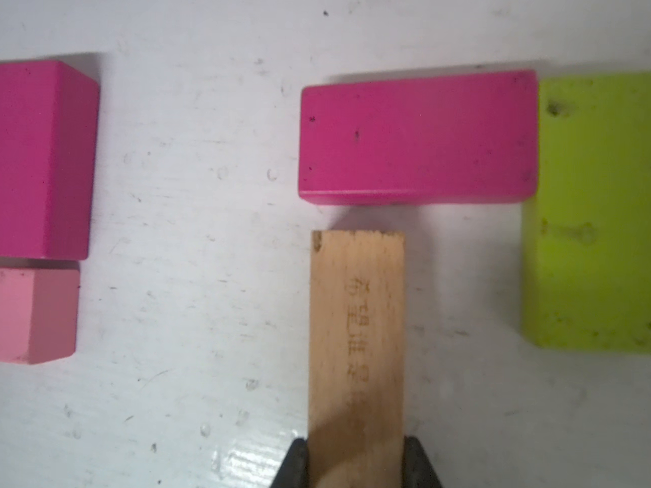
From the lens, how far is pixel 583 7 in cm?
9.1

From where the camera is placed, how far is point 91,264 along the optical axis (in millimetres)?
127

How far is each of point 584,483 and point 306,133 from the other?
0.378 feet

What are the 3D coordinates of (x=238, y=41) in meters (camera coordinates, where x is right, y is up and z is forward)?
(-0.028, 0.062, 0.118)

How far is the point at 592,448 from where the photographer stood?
3.22 inches

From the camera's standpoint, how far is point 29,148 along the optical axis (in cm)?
11.8

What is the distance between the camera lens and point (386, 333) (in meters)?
0.085

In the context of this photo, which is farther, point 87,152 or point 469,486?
point 87,152

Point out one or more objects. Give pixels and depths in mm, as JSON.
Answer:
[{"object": "wood bar", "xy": [354, 340], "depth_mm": 86}, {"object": "lime green block", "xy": [601, 208], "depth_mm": 74}]

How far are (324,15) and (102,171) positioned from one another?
0.091 metres

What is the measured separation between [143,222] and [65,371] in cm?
5.8

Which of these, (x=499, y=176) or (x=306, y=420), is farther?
(x=306, y=420)

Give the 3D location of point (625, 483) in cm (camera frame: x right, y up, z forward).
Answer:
(7.8, -5.8, 7.9)

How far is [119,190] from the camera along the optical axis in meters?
0.126

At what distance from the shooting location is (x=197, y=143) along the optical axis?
12.0 centimetres

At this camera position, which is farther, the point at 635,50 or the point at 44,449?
the point at 44,449

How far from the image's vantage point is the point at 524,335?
0.282ft

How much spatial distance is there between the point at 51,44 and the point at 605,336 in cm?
19.9
